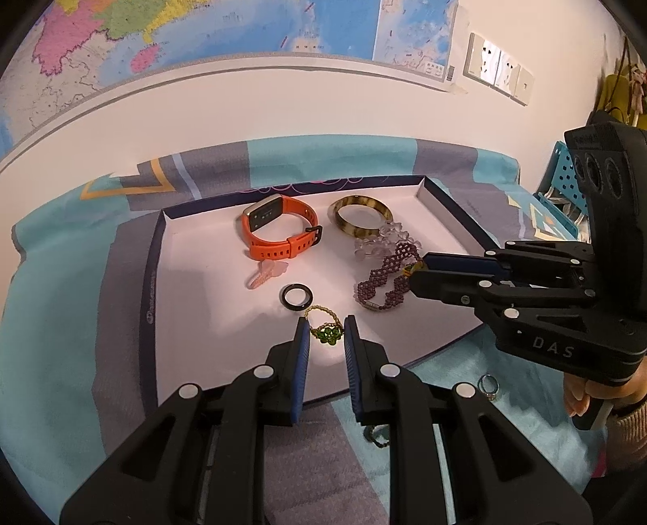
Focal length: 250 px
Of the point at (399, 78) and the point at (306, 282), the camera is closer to the point at (306, 282).
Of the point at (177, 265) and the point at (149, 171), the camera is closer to the point at (177, 265).
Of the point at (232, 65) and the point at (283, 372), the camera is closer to the point at (283, 372).
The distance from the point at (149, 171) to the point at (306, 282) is 23 cm.
